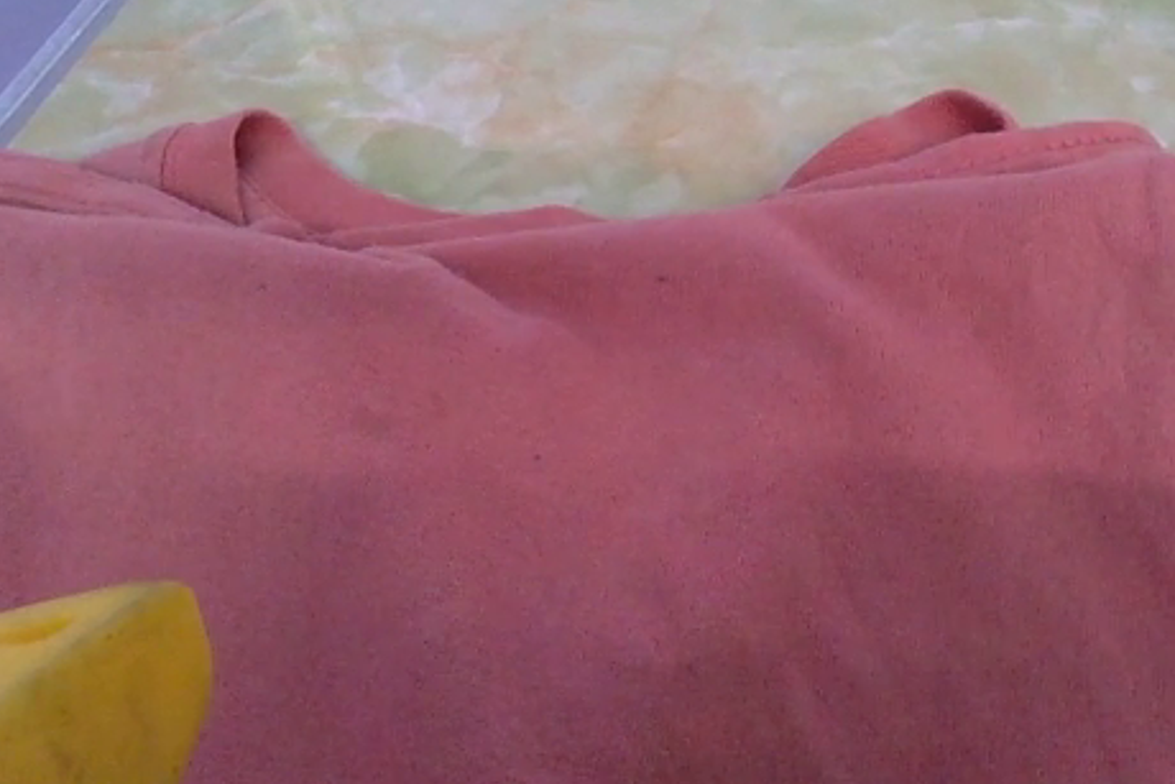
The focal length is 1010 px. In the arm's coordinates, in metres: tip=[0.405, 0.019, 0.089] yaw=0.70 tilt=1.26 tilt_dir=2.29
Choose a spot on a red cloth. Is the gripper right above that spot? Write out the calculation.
Red cloth: at (795, 529)
Where the gripper would land: (721, 745)
Error right in the image ≈ 0.011 m
Error up in the image ≈ 0.030 m
Image right, in the arm's axes = (cos(yaw), sin(yaw)) = (cos(0.70), sin(0.70)) = (0.765, 0.644)
Image up, in the arm's axes = (-sin(yaw), cos(yaw)) = (-0.644, 0.765)
Move = error right × image right + error up × image up = 0.011 × (0.765, 0.644) + 0.030 × (-0.644, 0.765) = (-0.011, 0.030) m
Goal = tip + move = (0.405, 0.019) + (-0.011, 0.030) = (0.394, 0.049) m
Distance to move = √((-0.011)² + 0.030²) = 0.032 m
Lined up (within 0.02 m)? 0.032 ≥ 0.02, so no
